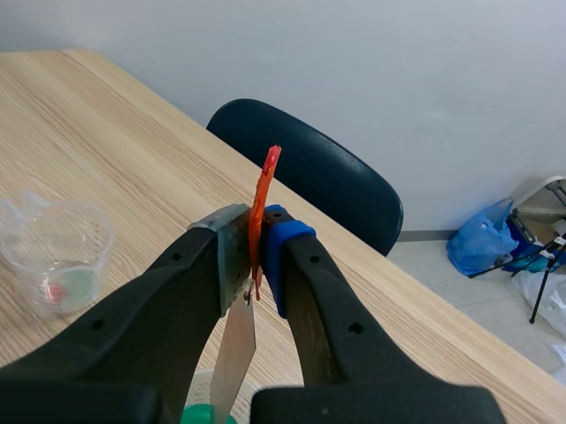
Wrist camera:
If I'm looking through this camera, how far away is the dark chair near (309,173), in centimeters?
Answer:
About 65.9 cm
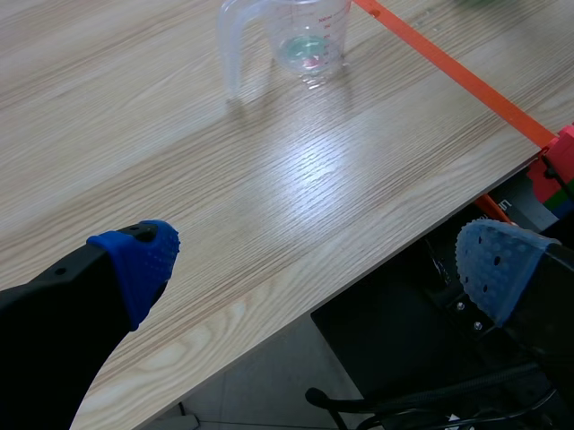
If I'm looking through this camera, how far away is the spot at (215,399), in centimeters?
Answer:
About 85.8 cm
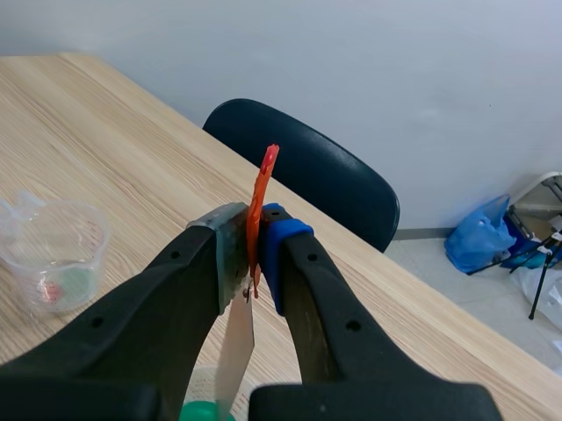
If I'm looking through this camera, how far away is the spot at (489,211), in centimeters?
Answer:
About 173.4 cm
